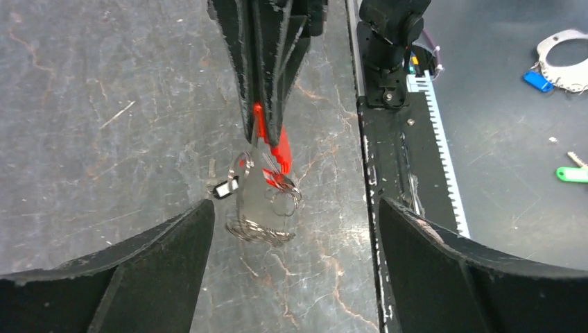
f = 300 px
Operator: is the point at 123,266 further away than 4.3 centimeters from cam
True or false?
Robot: True.
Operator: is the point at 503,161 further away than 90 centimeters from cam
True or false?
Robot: False.
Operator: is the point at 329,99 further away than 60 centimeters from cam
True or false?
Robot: False.
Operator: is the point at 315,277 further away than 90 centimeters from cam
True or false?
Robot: False.
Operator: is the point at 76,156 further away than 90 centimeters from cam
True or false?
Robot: False.
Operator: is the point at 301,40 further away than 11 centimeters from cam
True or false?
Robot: True.
